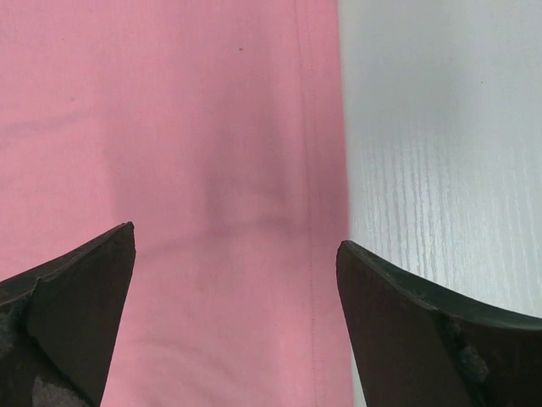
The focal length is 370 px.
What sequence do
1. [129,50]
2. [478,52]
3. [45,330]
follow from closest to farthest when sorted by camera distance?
[45,330] < [478,52] < [129,50]

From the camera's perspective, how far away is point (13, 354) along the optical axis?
0.067 metres

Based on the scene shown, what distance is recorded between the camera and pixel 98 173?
0.795 ft

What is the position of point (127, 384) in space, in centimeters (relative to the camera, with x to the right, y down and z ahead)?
(-10.2, 12.9, 25.0)

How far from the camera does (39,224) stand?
0.252 meters

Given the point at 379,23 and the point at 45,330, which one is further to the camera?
the point at 379,23

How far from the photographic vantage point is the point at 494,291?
214mm

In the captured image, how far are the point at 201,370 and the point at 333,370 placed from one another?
87 mm

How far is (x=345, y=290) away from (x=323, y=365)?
114mm

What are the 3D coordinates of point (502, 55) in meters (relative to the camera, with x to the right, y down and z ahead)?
(0.123, -0.079, 0.206)

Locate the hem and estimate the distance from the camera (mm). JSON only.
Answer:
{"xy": [322, 127], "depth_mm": 220}

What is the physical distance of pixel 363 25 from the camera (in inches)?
8.41

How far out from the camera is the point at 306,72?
8.64 inches

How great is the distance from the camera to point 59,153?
0.246m

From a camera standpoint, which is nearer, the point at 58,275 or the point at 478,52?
the point at 58,275

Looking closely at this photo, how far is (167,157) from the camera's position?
235 mm

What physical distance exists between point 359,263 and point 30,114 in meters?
0.251

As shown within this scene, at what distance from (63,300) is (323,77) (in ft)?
0.603
